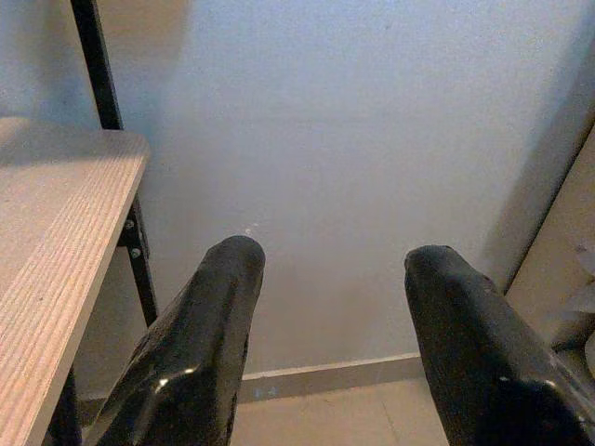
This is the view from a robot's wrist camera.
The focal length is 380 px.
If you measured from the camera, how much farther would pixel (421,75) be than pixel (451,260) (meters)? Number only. 0.443
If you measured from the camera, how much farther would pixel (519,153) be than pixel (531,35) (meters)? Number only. 0.125
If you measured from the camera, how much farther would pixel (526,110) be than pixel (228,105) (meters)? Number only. 0.100
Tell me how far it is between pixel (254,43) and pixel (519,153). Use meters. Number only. 0.484
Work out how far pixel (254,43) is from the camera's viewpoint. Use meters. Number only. 0.462
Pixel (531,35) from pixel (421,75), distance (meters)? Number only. 0.163
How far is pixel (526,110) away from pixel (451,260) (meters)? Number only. 0.636
